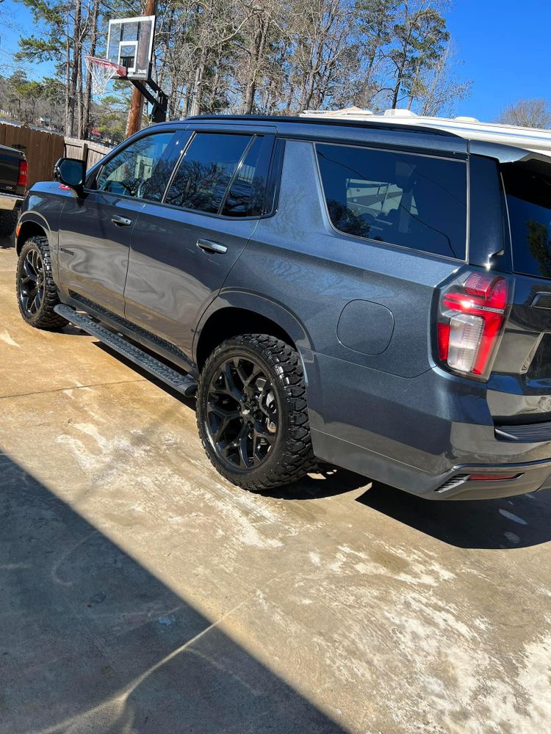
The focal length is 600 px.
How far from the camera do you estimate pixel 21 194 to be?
9180 millimetres

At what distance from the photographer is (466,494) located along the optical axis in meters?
2.54

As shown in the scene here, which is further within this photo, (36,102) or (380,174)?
(36,102)

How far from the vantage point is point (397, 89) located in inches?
1225

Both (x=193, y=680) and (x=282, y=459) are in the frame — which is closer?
(x=193, y=680)

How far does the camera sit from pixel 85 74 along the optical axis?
39781 millimetres

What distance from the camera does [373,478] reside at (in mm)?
2689

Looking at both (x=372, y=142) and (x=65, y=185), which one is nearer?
(x=372, y=142)

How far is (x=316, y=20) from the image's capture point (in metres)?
23.3

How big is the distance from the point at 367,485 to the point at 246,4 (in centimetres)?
2256

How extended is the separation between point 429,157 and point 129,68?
36.1 feet

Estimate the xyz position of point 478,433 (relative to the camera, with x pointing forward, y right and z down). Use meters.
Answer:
(2.37, 0.81, 0.26)

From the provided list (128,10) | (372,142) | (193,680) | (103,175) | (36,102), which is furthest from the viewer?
(36,102)

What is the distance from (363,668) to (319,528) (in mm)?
929

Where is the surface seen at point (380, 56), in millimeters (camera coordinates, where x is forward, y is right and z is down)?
(28453, 4984, -14811)

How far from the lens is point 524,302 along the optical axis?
7.71 ft

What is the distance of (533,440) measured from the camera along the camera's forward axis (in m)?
2.53

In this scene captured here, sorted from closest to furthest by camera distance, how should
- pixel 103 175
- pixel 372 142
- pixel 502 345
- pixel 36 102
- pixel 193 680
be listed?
1. pixel 193 680
2. pixel 502 345
3. pixel 372 142
4. pixel 103 175
5. pixel 36 102

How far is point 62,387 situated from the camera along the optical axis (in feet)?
13.9

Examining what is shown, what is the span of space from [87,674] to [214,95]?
106 ft

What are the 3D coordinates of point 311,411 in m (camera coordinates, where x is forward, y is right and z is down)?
(2.81, 0.17, 0.21)

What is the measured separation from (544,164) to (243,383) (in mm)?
1741

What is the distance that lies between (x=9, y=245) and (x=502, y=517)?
27.8 ft
